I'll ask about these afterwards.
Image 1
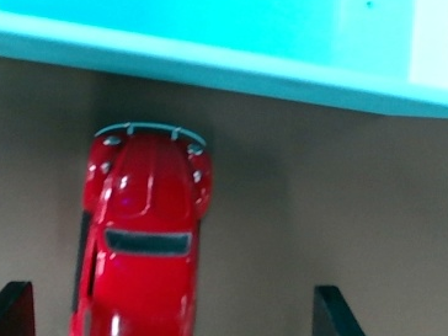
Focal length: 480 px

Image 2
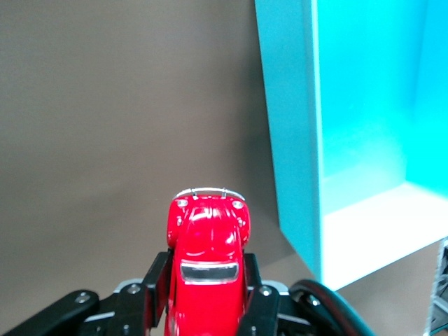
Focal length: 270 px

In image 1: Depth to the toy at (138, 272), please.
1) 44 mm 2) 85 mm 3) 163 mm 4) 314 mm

3

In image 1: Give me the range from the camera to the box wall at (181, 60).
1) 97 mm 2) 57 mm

1

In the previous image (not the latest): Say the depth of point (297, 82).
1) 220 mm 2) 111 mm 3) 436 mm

2

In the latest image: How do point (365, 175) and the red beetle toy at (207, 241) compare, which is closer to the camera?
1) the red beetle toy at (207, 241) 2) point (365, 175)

1

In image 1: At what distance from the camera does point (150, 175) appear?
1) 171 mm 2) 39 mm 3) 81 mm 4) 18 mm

1

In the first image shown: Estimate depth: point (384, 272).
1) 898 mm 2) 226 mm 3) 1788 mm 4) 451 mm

2

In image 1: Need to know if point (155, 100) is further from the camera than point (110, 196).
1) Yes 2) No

1

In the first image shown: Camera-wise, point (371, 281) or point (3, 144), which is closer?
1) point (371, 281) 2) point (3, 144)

2

